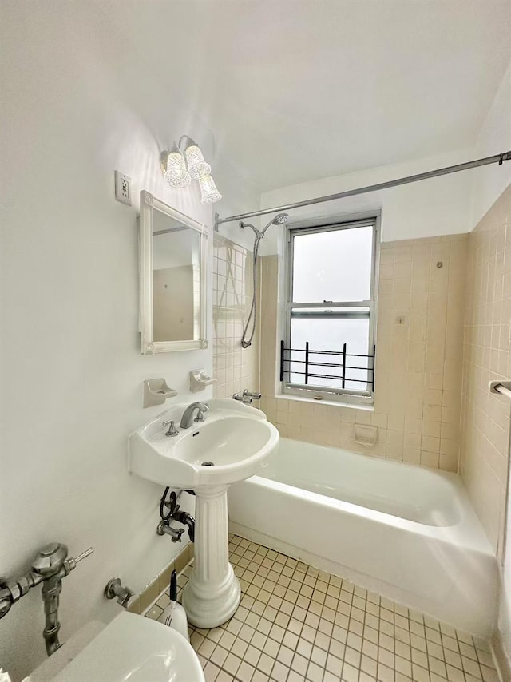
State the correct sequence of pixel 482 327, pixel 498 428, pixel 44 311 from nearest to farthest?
1. pixel 44 311
2. pixel 498 428
3. pixel 482 327

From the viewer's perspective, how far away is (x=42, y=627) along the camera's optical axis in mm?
813

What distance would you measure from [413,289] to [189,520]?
6.13ft

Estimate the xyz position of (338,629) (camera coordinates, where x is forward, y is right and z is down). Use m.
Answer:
(1.12, 0.35, 1.22)

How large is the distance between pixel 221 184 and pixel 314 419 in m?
1.81

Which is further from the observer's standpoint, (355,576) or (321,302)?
(321,302)

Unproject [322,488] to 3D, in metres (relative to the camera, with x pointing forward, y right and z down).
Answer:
(2.00, 0.51, 1.12)

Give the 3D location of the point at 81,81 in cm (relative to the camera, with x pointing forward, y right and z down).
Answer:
(85, -56, -84)

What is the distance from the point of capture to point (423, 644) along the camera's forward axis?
1.07 metres

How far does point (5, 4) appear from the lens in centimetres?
68

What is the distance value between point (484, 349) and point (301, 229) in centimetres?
156

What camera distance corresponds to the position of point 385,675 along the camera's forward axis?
3.19 feet

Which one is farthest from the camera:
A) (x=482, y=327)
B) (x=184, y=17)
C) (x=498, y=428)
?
(x=482, y=327)

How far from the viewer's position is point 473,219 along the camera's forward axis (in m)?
1.57

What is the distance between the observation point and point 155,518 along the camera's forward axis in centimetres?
121

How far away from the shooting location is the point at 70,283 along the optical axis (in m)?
0.84

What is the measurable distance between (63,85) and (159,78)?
0.51 m

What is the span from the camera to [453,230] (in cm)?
165

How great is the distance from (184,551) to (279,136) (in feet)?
7.73

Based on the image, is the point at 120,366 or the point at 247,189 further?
the point at 247,189

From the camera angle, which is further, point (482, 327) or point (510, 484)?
point (482, 327)

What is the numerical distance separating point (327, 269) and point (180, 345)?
57.8 inches

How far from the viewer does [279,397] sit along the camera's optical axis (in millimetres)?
2230
